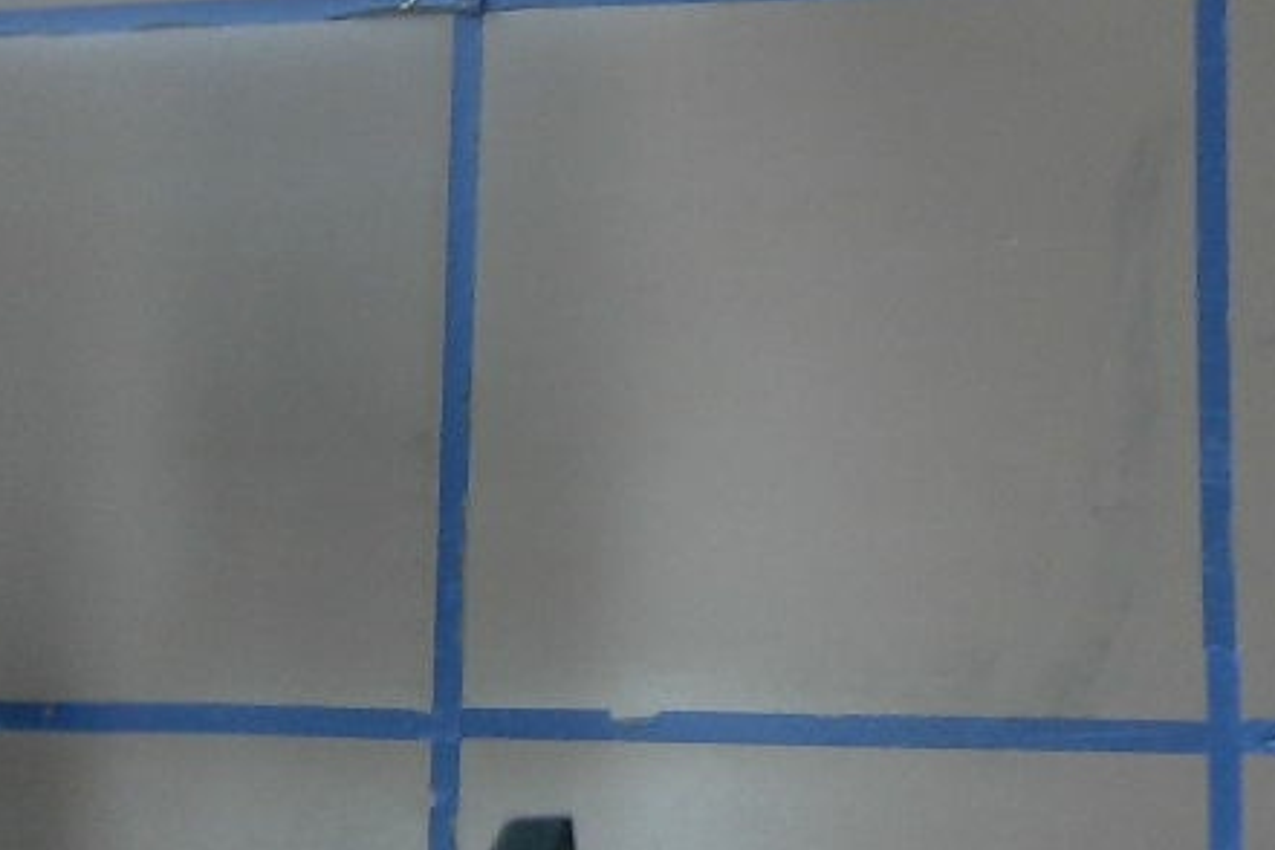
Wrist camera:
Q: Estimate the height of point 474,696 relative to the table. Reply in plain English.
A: It's 0.0 centimeters up.
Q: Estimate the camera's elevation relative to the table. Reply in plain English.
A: It's 42.1 centimeters up.
